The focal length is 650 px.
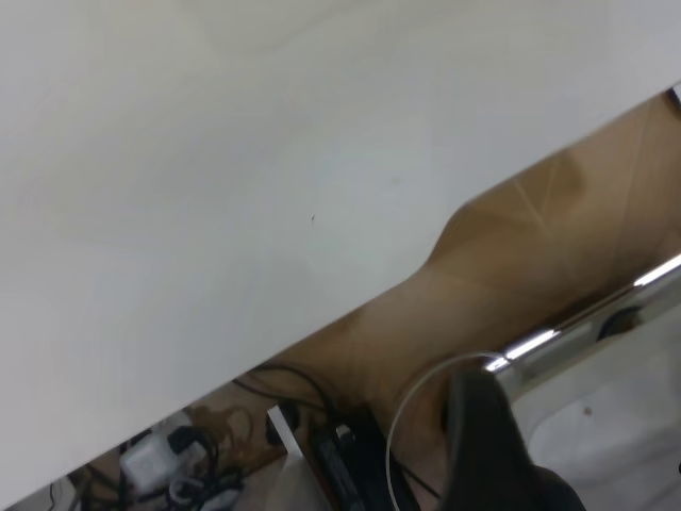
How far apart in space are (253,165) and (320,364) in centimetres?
71.5

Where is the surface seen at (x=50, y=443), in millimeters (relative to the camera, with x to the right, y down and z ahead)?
(-190, 115, 420)

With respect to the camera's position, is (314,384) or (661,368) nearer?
(661,368)

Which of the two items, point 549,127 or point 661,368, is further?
point 661,368

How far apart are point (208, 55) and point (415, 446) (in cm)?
82.4

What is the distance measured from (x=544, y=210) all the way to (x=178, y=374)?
829 millimetres

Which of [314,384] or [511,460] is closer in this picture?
[511,460]

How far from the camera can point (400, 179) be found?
430 millimetres

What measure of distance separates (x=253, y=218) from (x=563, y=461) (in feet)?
1.485

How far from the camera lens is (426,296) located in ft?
3.637

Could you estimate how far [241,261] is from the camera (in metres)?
0.428

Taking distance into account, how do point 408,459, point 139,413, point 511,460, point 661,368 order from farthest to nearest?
point 408,459 → point 661,368 → point 139,413 → point 511,460

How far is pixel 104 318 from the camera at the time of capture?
0.426 meters

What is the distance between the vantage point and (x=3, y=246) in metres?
0.428

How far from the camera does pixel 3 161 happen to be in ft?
1.411

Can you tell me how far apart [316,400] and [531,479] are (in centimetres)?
103.8

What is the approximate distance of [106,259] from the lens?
42.8 cm

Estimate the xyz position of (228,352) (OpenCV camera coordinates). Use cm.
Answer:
(-7.7, 5.8, 42.3)

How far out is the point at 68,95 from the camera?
43.2cm

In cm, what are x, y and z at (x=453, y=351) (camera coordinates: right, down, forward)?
(18.0, 15.0, 110.5)

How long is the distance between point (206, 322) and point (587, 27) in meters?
0.318

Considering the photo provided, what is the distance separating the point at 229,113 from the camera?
43.3 centimetres

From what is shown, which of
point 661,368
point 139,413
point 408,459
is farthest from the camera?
point 408,459
